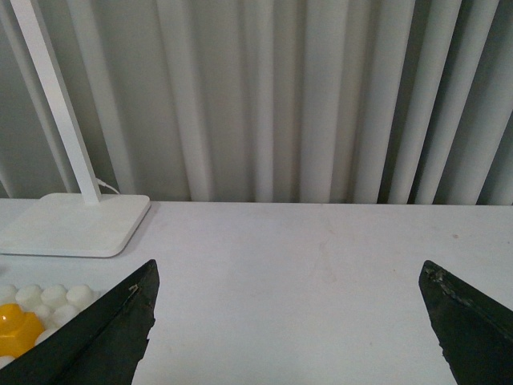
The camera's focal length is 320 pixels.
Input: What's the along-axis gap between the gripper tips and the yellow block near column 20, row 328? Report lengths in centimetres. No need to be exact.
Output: 13 centimetres.
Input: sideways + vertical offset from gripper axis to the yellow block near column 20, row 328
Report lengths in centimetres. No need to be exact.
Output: 24 centimetres to the left, then 20 centimetres down.
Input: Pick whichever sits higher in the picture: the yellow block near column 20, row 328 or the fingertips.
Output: The fingertips.
